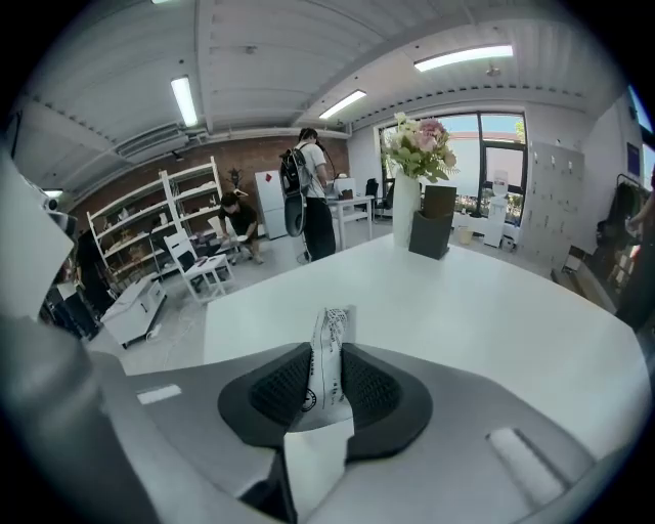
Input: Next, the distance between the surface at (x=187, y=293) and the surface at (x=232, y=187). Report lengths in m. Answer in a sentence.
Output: The surface at (x=232, y=187) lies at a distance from the surface at (x=187, y=293) of about 2.49 m.
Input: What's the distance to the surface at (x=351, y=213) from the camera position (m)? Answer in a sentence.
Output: The distance between the camera and the surface at (x=351, y=213) comes out to 1.94 m.
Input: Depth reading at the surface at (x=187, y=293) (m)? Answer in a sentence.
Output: The surface at (x=187, y=293) lies at roughly 1.76 m from the camera.
